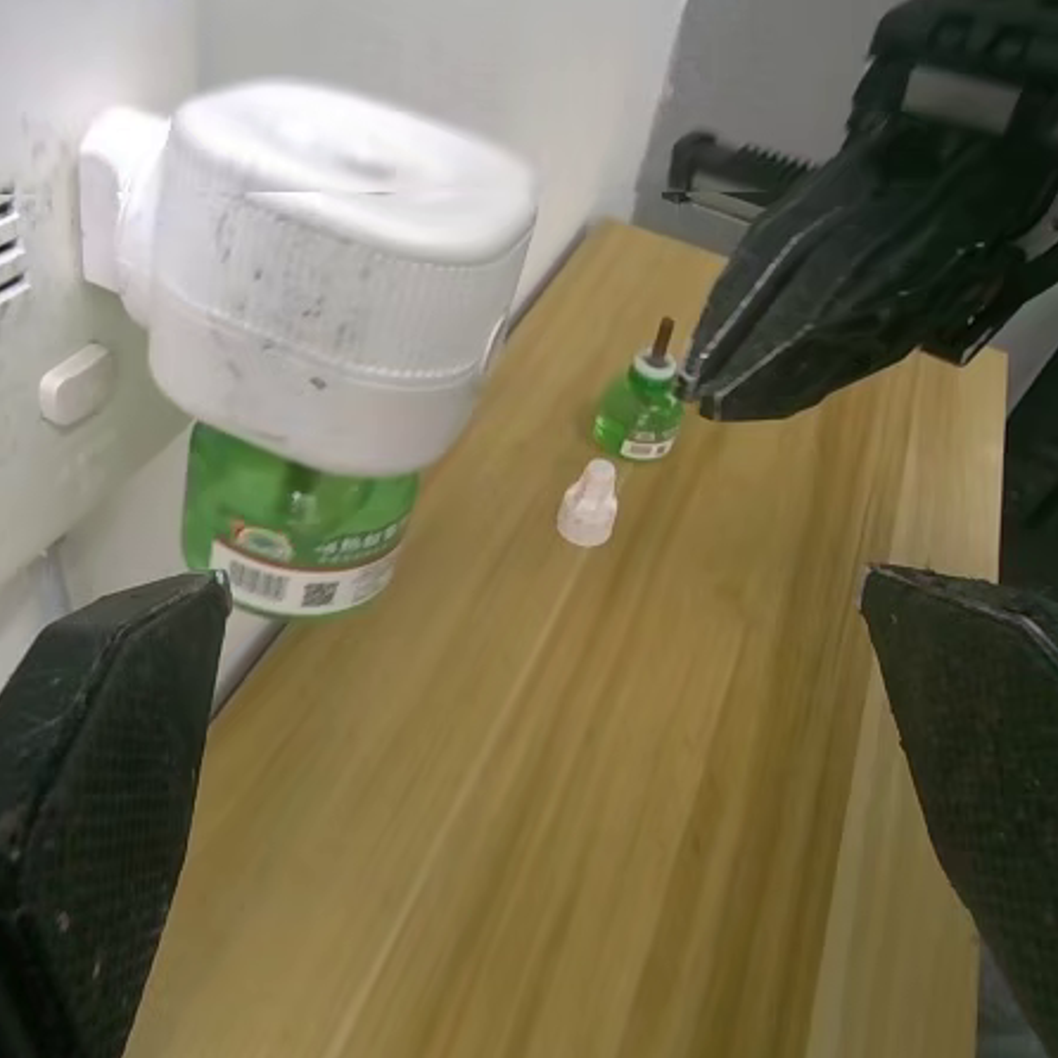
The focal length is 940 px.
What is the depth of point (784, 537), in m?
0.465
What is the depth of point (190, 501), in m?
0.169
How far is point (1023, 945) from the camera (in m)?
0.073
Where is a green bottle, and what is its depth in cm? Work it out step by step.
Location: (307, 539)
Edges: (185, 508), (395, 557)
Apparent span = √((395 - 185)² + (557 - 508)²) = 216 px
True span ≈ 4.0 cm
Depth = focal length × true span / apparent span = 940 × 4.0 / 216 = 17.4 cm
